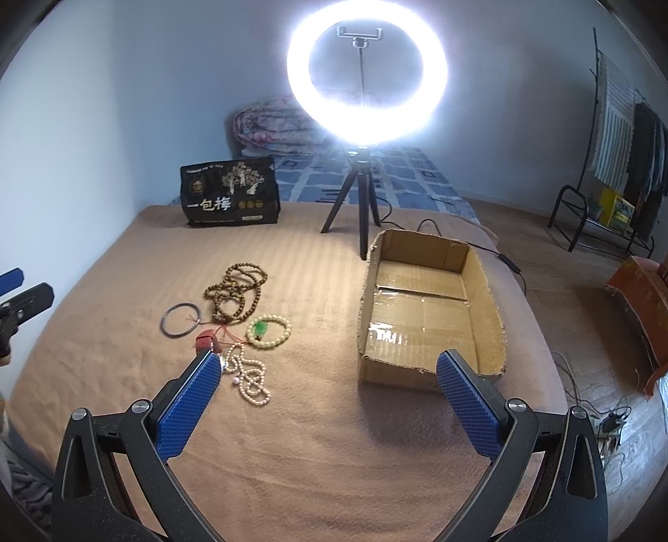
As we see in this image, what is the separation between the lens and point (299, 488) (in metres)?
0.186

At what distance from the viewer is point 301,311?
1.216 ft

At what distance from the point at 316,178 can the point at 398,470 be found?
0.867 metres

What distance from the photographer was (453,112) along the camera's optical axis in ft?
4.184

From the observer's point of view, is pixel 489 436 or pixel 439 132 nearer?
pixel 489 436

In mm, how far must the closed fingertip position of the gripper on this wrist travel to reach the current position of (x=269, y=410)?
180

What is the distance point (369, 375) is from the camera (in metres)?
0.252

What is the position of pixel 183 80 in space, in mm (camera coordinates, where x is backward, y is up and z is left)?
(-622, 728, 538)

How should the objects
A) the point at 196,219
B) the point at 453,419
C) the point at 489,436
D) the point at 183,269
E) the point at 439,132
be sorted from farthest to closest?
the point at 439,132 → the point at 196,219 → the point at 183,269 → the point at 453,419 → the point at 489,436

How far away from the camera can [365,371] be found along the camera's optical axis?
249 millimetres

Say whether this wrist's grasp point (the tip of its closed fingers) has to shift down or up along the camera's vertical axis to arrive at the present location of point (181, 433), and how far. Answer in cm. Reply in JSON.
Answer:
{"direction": "down", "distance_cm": 1.7}

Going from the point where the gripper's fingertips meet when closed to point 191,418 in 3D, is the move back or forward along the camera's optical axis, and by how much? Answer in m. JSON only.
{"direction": "back", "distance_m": 0.056}

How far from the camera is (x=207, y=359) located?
0.311ft

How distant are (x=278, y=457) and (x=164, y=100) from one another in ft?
3.285

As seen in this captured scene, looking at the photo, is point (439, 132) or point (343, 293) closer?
point (343, 293)

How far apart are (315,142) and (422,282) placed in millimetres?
964

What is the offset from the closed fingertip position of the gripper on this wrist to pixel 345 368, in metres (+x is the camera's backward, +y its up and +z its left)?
(-0.167, -0.075, -0.019)

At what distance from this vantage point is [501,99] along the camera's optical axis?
3.640 ft

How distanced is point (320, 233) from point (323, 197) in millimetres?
229

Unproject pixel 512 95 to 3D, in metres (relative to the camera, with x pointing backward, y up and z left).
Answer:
(-1.063, 1.225, -1.237)

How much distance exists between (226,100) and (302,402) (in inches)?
51.11

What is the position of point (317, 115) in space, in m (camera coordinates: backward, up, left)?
(-0.378, 0.278, 0.020)

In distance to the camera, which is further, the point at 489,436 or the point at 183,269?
the point at 183,269

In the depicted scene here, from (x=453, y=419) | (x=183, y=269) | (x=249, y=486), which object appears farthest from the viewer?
(x=183, y=269)

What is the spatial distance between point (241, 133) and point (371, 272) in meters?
1.074

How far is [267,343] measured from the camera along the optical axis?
317mm

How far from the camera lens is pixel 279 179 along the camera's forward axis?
83.4 cm
